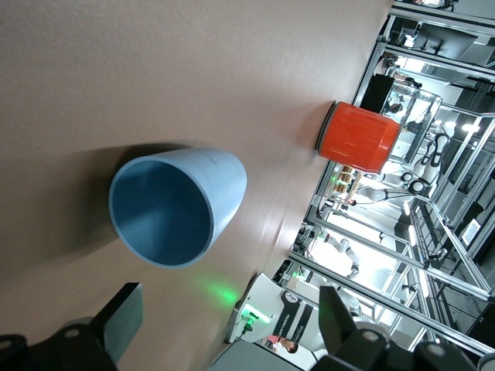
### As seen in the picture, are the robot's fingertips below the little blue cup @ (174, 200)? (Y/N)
Y.

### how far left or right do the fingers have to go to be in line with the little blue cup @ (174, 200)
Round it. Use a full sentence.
Centering the tool tip on the little blue cup @ (174, 200) calls for a sideways translation of 6 centimeters to the left.

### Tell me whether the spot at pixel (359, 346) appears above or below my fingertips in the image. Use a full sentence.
In the image, the spot at pixel (359, 346) is below the fingertips.

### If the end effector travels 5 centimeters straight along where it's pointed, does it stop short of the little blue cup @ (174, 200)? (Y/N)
Y.

